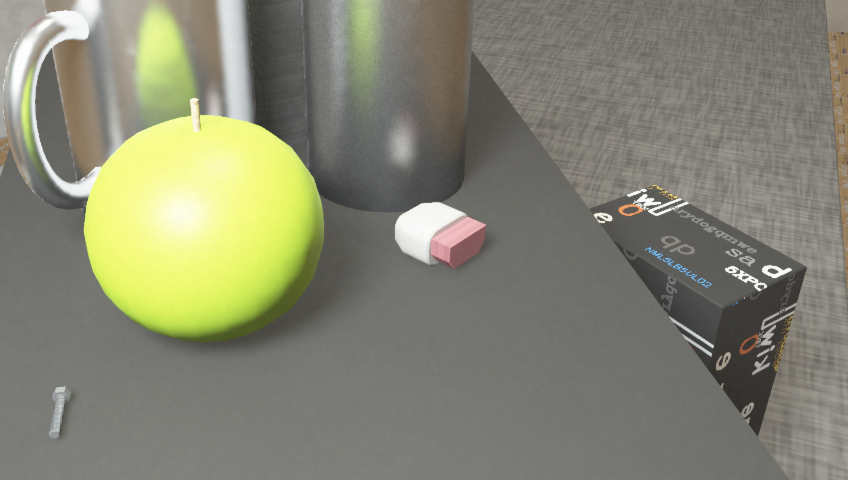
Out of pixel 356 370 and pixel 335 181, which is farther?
pixel 335 181

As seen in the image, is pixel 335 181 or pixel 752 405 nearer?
pixel 335 181

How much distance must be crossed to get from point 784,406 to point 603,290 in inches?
12.79

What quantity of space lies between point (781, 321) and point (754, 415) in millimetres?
60

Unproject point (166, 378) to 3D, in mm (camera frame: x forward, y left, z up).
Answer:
(303, 83, -45)

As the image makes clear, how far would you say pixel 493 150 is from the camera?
1.482 feet

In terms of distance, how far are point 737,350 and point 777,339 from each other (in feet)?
0.110

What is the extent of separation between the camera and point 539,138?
952mm

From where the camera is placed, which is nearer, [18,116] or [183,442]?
[183,442]

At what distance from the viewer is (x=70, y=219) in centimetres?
38.6

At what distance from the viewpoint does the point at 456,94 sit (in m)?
0.386

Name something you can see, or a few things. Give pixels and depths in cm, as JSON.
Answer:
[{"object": "plug", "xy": [439, 234], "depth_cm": 35.8}]

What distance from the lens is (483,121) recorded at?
0.480 metres

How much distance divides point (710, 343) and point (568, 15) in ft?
3.057

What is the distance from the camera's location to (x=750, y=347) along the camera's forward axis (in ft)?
1.476

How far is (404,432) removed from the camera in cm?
28.6

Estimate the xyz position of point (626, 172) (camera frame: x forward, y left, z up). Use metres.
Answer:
(0.894, -0.192, 0.064)

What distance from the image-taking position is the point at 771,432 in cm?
59.5
